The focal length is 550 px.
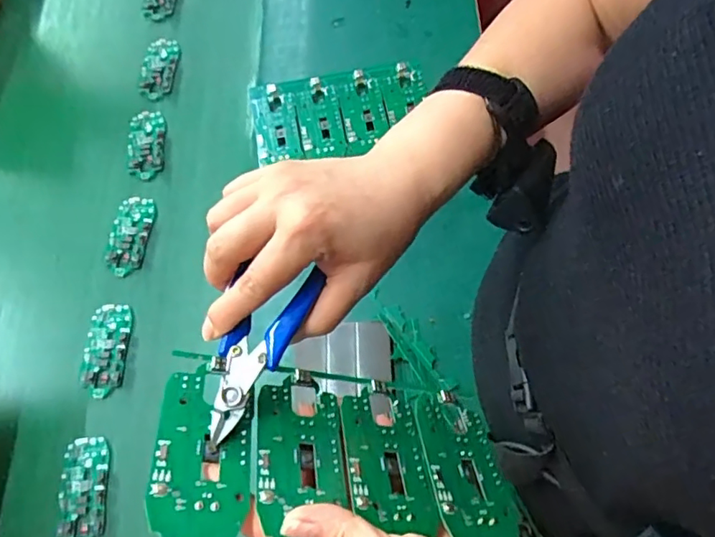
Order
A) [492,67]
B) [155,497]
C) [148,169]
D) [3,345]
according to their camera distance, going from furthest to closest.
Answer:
[148,169] > [3,345] > [492,67] > [155,497]

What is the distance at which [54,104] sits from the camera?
0.720 m

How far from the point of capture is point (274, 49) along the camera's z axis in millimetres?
735

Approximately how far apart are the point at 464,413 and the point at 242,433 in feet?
0.468

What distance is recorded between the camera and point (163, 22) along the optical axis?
2.437 ft

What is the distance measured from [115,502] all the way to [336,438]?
34.0 cm

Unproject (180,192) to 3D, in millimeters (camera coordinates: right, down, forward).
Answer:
(-215, -93, 662)

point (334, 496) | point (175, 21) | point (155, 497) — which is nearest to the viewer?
point (155, 497)

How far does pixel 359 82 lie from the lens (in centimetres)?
59.6

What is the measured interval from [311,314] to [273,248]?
0.155 ft

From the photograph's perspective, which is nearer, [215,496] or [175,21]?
[215,496]

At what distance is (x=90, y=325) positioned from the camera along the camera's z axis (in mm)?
584

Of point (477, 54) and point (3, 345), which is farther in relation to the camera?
point (3, 345)

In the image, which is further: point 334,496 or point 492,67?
point 492,67

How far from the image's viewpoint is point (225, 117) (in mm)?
729

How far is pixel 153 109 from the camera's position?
27.11 inches

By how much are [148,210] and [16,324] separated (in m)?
0.186

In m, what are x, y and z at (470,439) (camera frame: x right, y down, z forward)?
(0.068, 0.103, 0.329)

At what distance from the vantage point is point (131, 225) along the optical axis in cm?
62.9

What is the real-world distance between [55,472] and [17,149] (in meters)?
0.396

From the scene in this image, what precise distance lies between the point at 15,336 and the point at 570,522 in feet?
1.877

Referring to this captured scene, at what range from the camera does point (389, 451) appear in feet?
0.991

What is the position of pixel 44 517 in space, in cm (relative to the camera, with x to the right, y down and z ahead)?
(-31.6, 25.1, 54.9)
